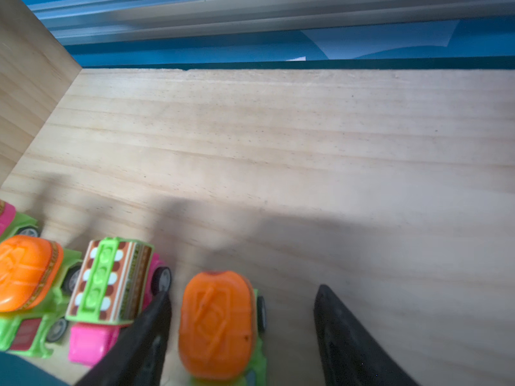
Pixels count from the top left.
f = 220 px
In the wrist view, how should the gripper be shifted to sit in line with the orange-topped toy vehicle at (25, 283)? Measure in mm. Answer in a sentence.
It needs 92 mm to the left and 7 mm up.
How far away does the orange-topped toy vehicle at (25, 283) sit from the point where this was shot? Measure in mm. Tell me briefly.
Close to 94 mm.
